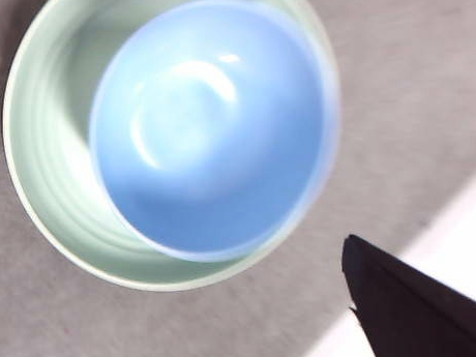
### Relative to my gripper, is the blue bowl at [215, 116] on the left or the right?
Right

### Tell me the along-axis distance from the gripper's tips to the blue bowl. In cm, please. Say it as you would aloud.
Eighteen centimetres

